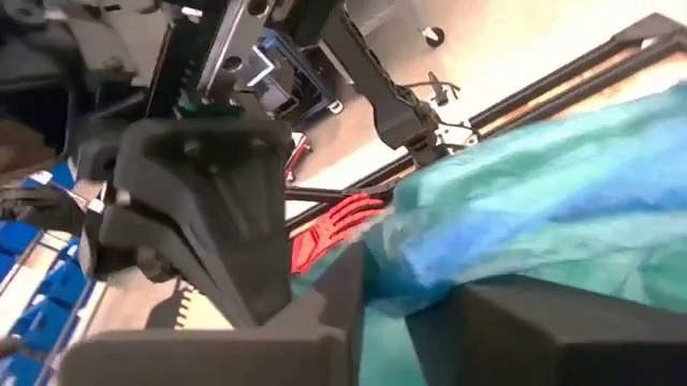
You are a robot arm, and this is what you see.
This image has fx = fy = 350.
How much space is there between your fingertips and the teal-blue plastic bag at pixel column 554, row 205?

0.051 metres

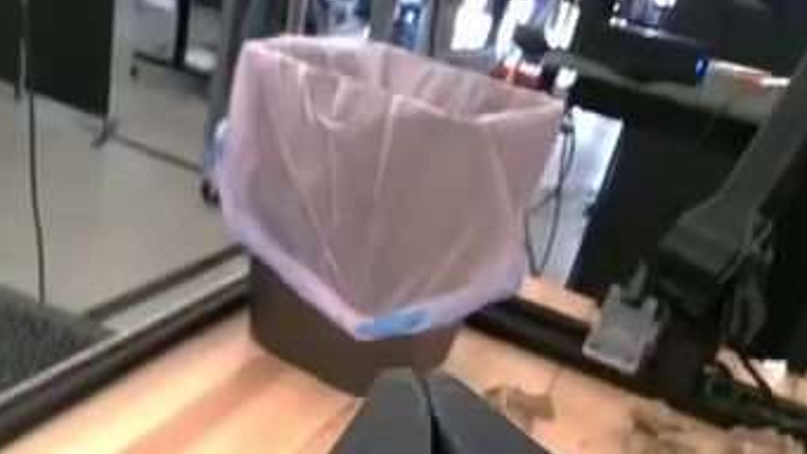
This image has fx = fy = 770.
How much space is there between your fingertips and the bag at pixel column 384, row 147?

0.409 metres

